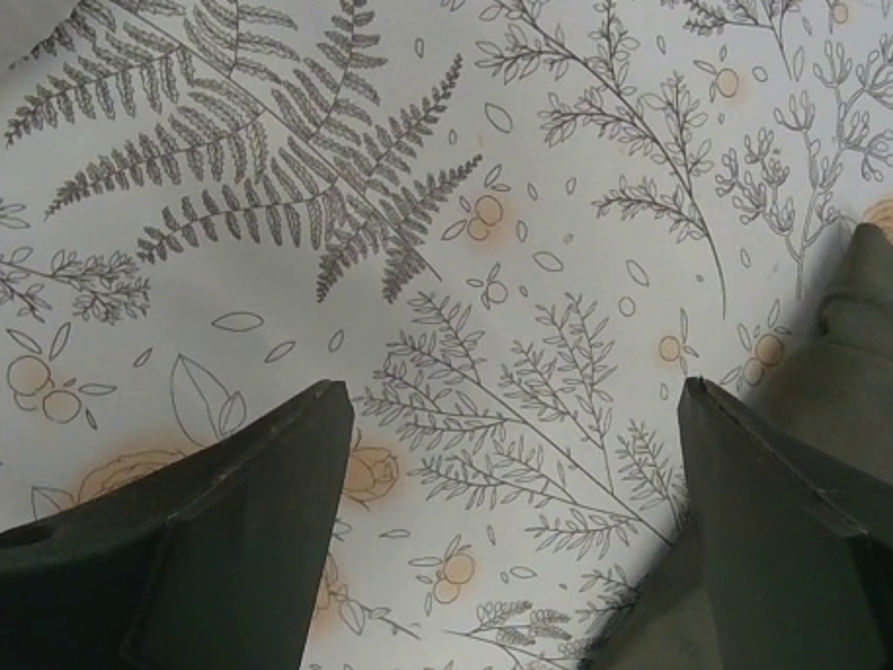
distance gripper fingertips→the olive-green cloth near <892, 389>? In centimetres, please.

15.8

